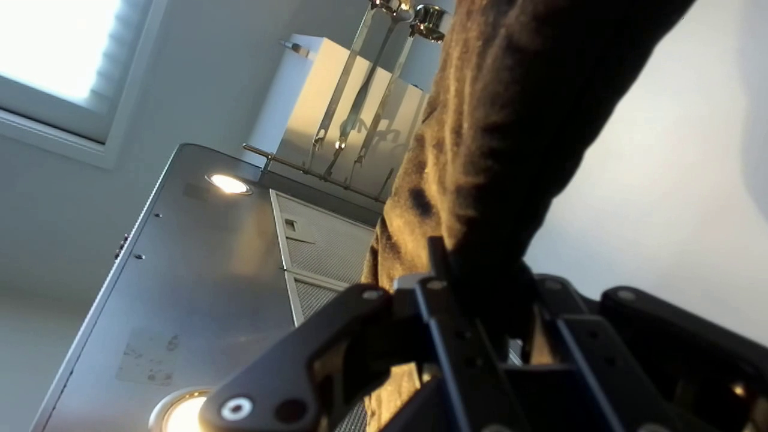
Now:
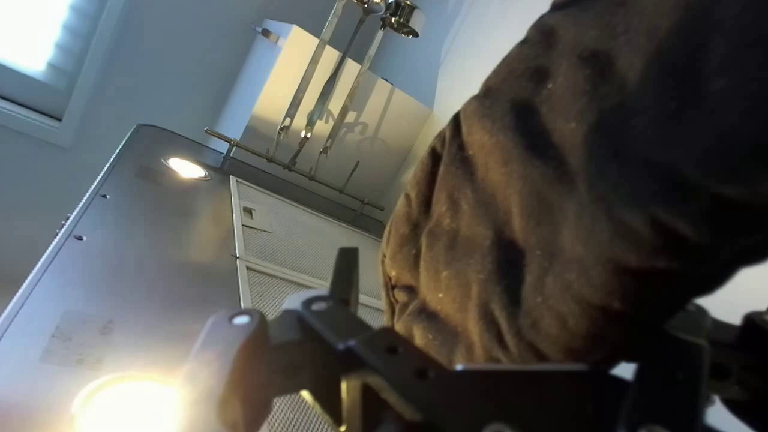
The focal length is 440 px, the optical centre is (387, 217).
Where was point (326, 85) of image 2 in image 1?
[358, 95]
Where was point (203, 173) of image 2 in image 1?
[244, 188]
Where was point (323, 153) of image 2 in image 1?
[357, 163]
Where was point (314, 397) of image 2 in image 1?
on the gripper
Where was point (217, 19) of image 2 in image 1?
[246, 37]
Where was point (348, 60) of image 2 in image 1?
[378, 69]
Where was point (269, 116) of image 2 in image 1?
[304, 128]
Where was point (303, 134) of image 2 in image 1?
[338, 145]
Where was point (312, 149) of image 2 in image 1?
[347, 159]
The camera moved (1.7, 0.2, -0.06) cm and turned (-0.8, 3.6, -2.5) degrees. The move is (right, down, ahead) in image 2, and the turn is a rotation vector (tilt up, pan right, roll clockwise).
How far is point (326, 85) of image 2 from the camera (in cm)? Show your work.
Match in image 1: (358, 95)
Lens distortion: small
With the camera's turn undone = (358, 95) rotated by (0.8, -3.6, 2.5) degrees = (335, 86)
Parallax in x = 335 − 326 = 9 px, too small to triangulate
Depth by eye ≈ 79.1 cm
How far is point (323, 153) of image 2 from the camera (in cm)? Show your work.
Match in image 1: (357, 163)
Lens distortion: small
With the camera's turn undone = (357, 163) rotated by (0.8, -3.6, 2.5) degrees = (332, 155)
Parallax in x = 332 − 323 = 9 px, too small to triangulate
Depth by eye ≈ 83.2 cm
